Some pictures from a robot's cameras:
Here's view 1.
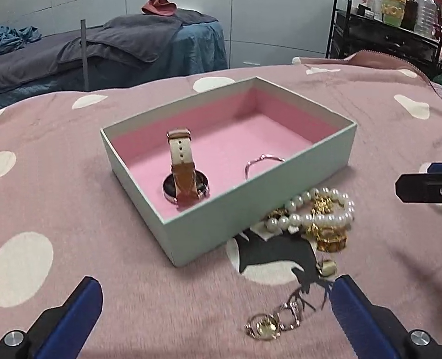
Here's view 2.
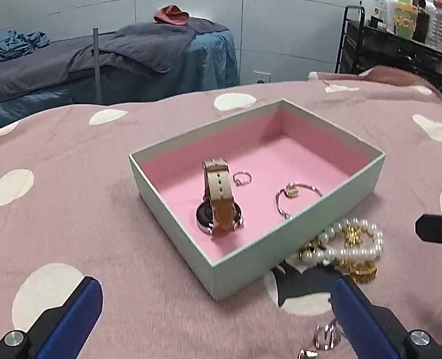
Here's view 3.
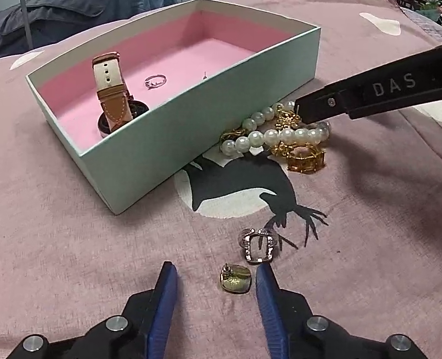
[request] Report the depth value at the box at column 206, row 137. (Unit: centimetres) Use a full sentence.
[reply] The depth of the box at column 206, row 137 is 17.3 cm.
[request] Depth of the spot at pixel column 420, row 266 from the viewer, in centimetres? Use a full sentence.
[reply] The spot at pixel column 420, row 266 is at a depth of 11.1 cm.
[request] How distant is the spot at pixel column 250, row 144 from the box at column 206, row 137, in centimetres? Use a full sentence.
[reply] In the real scene, the box at column 206, row 137 and the spot at pixel column 250, row 144 are separated by 2.7 cm, point to point.
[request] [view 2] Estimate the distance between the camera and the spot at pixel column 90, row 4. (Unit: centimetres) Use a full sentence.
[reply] The depth of the spot at pixel column 90, row 4 is 135.6 cm.
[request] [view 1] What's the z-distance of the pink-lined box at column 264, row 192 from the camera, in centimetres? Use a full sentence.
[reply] The camera's distance to the pink-lined box at column 264, row 192 comes out to 20.7 cm.
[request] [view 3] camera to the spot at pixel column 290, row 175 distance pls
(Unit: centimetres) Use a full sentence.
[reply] Relative to the camera, the spot at pixel column 290, row 175 sits at a depth of 16.2 cm.
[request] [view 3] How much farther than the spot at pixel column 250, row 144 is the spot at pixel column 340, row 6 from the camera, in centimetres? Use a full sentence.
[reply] Depth-wise, the spot at pixel column 340, row 6 exceeds the spot at pixel column 250, row 144 by 19.5 cm.
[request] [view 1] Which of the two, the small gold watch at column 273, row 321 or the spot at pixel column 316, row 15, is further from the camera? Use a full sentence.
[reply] In terms of distance to the camera, between the small gold watch at column 273, row 321 and the spot at pixel column 316, row 15 the larger belongs to the spot at pixel column 316, row 15.
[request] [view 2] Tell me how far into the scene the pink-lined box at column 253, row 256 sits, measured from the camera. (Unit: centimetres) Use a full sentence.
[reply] Seen from the camera, the pink-lined box at column 253, row 256 lies at a depth of 18.1 cm.
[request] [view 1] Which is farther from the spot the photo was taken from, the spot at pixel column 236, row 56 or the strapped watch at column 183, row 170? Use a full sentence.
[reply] Between the spot at pixel column 236, row 56 and the strapped watch at column 183, row 170, the greater distance from the camera belongs to the spot at pixel column 236, row 56.
